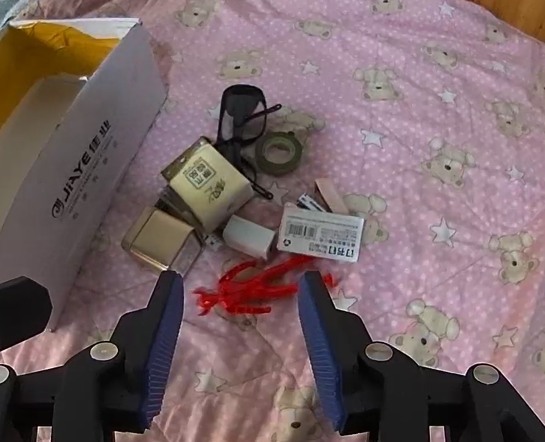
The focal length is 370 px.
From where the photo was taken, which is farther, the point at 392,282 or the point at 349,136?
the point at 349,136

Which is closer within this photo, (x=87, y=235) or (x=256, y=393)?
(x=256, y=393)

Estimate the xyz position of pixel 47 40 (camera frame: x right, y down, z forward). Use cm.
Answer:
(-27.8, -22.1, 35.6)

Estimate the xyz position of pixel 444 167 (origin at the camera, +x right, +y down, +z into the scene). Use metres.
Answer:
(0.185, -0.052, 0.361)

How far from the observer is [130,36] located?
30.2cm

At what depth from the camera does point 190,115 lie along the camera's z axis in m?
0.406

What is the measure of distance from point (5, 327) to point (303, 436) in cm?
24.5

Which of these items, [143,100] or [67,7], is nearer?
[143,100]

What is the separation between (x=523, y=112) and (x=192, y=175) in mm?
419

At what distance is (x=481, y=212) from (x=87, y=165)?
0.390 metres

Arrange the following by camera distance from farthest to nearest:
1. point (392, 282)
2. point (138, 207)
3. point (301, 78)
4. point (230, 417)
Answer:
point (301, 78)
point (138, 207)
point (392, 282)
point (230, 417)

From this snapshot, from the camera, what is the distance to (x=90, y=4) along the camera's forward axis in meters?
0.499

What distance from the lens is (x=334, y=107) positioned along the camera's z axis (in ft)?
1.313

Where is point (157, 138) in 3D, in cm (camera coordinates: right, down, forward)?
(-13.0, -9.2, 39.6)

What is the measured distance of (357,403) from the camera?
7.2 centimetres

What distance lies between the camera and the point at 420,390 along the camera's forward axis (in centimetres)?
7.0

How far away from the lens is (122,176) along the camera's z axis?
37.2 cm

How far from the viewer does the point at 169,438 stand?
26.6 cm

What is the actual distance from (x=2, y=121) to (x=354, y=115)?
1.505 ft

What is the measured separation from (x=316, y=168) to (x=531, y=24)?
46.6 centimetres

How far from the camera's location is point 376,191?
355 mm

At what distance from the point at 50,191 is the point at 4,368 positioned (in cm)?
24.2

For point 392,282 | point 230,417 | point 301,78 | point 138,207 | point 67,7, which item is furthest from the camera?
point 67,7
